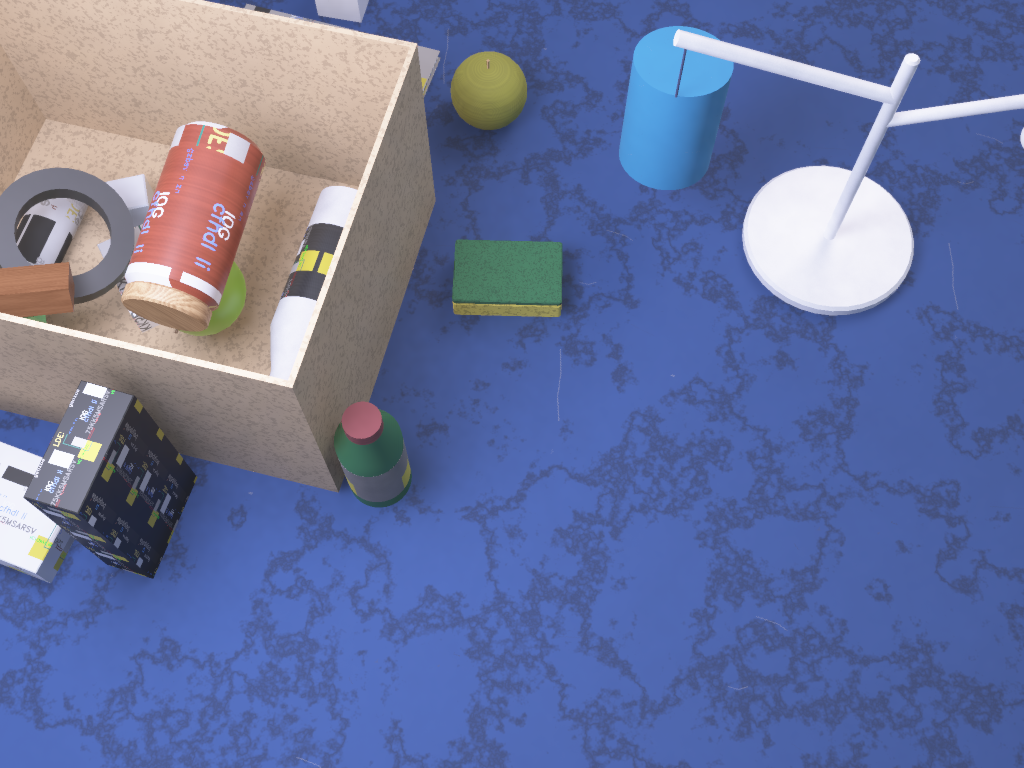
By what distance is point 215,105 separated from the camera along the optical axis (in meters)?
1.027

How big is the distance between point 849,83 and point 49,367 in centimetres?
63.5

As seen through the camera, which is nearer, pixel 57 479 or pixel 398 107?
pixel 57 479

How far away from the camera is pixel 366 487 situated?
918 mm

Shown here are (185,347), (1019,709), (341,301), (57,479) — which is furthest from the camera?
(185,347)

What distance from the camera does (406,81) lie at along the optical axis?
881mm

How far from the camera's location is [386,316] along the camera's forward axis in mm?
995

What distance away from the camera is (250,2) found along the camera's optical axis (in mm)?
1187

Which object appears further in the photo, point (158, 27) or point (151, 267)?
point (158, 27)

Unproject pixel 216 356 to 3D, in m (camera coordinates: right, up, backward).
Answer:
(-0.262, 0.024, -1.019)

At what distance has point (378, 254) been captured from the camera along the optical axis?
0.918m

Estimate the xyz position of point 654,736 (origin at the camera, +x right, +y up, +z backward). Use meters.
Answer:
(0.110, -0.273, -0.888)

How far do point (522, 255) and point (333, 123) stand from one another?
202 millimetres

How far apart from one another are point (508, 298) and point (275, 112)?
263 millimetres

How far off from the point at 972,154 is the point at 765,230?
0.231m

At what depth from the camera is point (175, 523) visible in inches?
37.57

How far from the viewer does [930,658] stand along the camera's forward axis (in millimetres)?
912
